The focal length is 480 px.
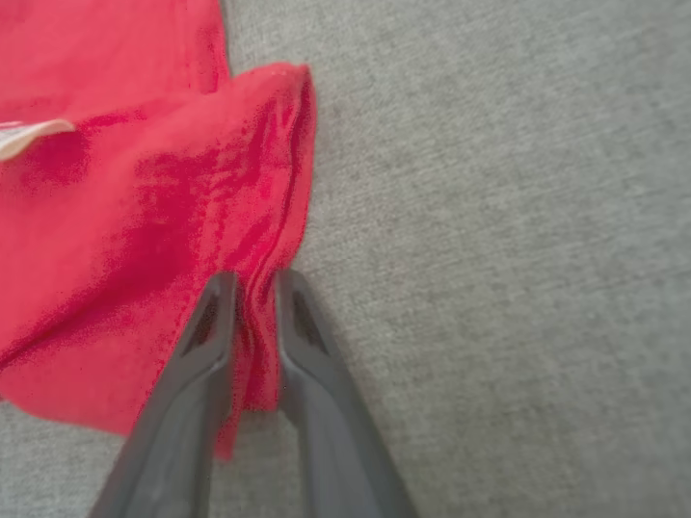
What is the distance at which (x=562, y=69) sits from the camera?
0.11 m

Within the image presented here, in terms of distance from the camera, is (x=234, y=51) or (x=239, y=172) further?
(x=234, y=51)

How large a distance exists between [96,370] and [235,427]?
0.04 m

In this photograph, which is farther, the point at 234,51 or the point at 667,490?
the point at 234,51

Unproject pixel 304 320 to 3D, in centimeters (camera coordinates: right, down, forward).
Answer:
(-0.8, 1.2, 8.8)

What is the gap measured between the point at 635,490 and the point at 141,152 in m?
0.11

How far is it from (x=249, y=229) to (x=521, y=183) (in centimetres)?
5.7

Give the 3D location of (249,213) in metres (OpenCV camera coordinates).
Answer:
(-0.022, -0.011, 0.108)

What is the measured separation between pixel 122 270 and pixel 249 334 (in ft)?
0.11

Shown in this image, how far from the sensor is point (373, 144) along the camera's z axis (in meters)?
0.11

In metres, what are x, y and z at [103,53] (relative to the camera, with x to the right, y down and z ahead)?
(-0.077, -0.066, 0.143)

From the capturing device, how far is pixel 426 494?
0.08 metres

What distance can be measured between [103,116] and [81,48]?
0.141 ft

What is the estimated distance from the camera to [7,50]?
15.5cm

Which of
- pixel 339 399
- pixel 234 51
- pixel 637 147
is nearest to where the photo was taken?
pixel 339 399

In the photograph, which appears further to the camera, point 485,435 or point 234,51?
point 234,51

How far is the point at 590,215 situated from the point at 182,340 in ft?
0.25

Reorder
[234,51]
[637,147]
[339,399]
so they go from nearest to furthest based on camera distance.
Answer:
[339,399] < [637,147] < [234,51]

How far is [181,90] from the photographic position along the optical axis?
0.13 meters

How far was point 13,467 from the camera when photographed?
0.327 ft

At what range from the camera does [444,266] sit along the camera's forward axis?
0.313 feet

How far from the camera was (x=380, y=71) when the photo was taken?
0.12m

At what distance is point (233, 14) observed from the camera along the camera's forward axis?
0.466ft
